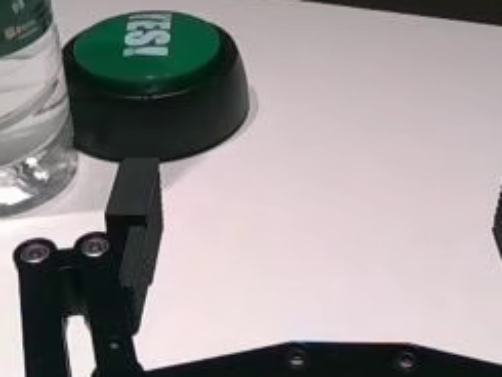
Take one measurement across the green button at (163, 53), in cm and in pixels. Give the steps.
True size ≈ 6.3 cm
Opposite edges: (74, 53), (218, 53)
Size in the image = 218 − 74 = 144 px
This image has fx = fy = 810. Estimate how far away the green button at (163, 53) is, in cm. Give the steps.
Depth = focal length × true size / size in the image = 810 × 6.3 / 144 = 35.4 cm
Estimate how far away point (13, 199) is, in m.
0.31
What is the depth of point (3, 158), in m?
0.30
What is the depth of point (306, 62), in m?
0.42
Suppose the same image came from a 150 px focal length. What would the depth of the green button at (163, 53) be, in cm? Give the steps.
Depth = focal length × true size / size in the image = 150 × 6.3 / 144 = 6.6 cm
